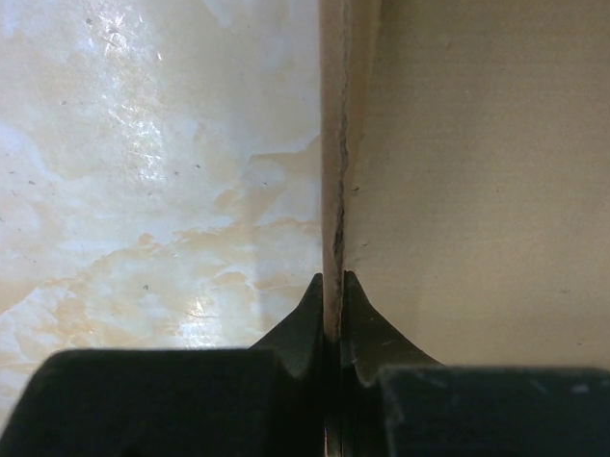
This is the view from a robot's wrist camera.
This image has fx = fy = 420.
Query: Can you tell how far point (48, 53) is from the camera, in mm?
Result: 126 mm
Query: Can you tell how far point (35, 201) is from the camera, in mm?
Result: 157 mm
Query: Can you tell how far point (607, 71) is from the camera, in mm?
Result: 116 mm
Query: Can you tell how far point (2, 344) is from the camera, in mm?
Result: 207 mm
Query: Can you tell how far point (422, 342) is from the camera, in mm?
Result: 179 mm
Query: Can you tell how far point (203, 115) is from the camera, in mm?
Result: 134 mm
